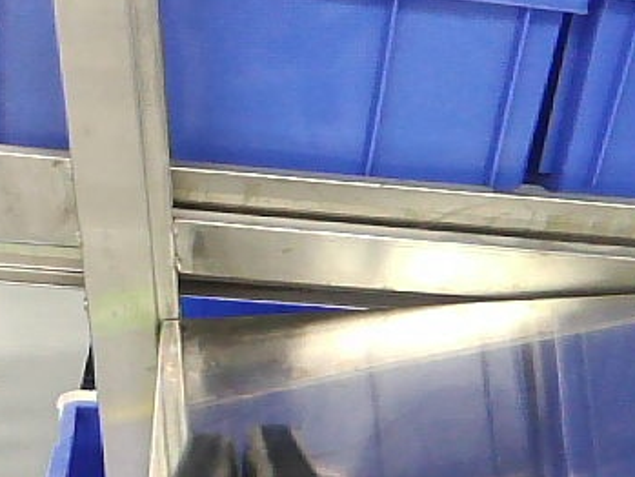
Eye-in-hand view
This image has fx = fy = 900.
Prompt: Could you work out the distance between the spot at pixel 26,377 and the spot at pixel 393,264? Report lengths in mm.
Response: Best guess: 1760mm.

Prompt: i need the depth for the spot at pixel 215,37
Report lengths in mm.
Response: The spot at pixel 215,37 sits about 662mm away.

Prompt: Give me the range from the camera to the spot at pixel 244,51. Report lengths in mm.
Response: Close to 669mm.

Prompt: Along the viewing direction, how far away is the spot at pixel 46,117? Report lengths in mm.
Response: The depth is 661mm.

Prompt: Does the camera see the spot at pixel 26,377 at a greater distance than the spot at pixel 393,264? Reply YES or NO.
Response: YES

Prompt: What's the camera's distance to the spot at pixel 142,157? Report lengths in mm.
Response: Its depth is about 587mm.

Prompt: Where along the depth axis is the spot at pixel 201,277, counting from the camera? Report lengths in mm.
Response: Estimated at 636mm.

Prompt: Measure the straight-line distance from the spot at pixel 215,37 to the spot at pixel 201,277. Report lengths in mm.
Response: Roughly 178mm.

